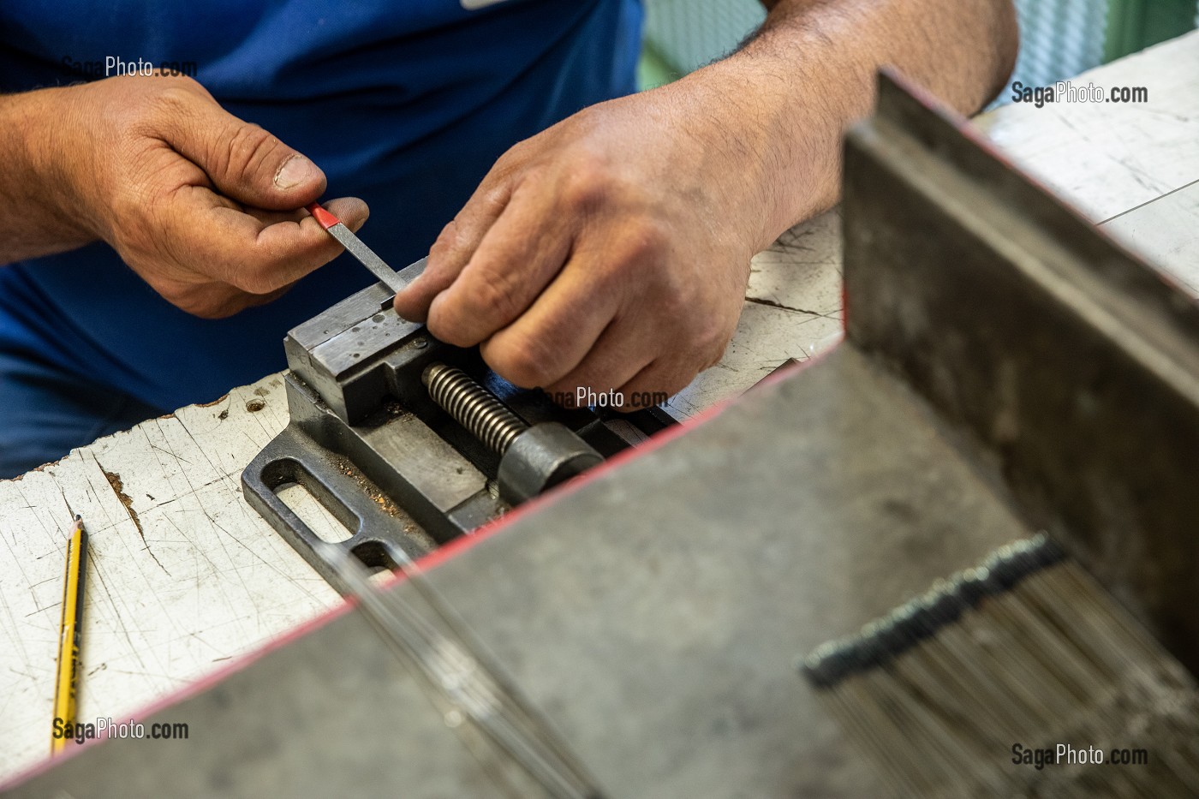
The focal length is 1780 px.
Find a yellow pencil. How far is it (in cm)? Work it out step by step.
Position in the image: (69, 636)
Opposite edges: (60, 748), (80, 518)
Apparent span = √((80 − 60)² + (748 − 518)²) = 231 px
Physical span ≈ 12.1 cm
Depth = focal length × physical span ÷ apparent span = 1780 × 12.1 ÷ 231 = 93.2 cm
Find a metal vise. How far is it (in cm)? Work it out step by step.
Position in the image: (414, 437)
Opposite edges: (281, 433), (673, 422)
Apparent span = √((673 − 281)² + (433 − 422)²) = 392 px
Physical span ≈ 21.4 cm
Depth = focal length × physical span ÷ apparent span = 1780 × 21.4 ÷ 392 = 97.2 cm
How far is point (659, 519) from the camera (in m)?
0.76
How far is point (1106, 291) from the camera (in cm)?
71.5
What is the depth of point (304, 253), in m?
1.04
